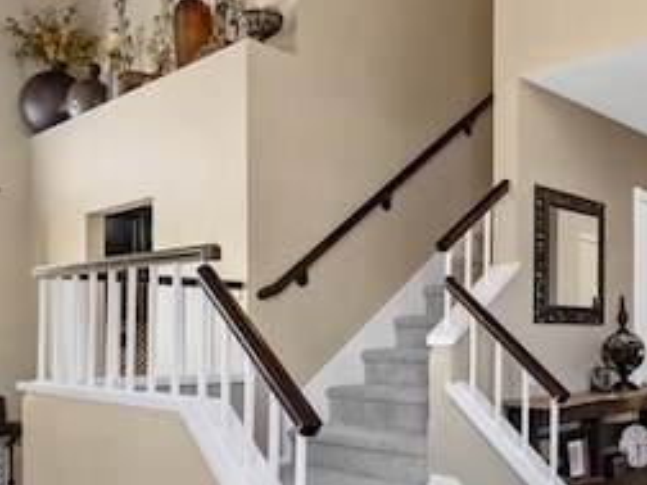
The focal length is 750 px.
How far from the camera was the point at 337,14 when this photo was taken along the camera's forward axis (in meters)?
4.55

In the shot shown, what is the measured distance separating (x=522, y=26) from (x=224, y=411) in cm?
257

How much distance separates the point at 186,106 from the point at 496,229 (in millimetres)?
1928

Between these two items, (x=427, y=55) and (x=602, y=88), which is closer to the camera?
(x=602, y=88)

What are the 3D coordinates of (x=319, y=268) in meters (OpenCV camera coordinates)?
(0.01, 0.16, 4.25)

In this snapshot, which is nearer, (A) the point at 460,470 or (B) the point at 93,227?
(A) the point at 460,470

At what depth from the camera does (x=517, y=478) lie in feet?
9.75

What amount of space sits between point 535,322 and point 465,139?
66.6 inches

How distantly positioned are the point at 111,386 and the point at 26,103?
158 inches

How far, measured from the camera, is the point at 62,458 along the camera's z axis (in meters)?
3.16

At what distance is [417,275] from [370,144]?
2.79 ft

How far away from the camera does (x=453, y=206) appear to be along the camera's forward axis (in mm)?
4967

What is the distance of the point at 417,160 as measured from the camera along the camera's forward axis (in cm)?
480

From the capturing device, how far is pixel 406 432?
3.71m

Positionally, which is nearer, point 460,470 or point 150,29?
point 460,470

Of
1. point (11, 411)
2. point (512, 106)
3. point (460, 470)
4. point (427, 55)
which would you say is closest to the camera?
point (460, 470)

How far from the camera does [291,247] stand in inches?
164

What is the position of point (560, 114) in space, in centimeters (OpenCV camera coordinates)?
(134, -71, 410)

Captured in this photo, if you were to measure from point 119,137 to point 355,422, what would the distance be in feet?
8.25

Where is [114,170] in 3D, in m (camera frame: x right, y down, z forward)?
(-1.32, -0.44, 5.32)

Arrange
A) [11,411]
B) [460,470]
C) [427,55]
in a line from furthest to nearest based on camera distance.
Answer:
[11,411] > [427,55] > [460,470]

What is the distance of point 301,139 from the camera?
428 centimetres

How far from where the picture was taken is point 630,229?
4535 millimetres
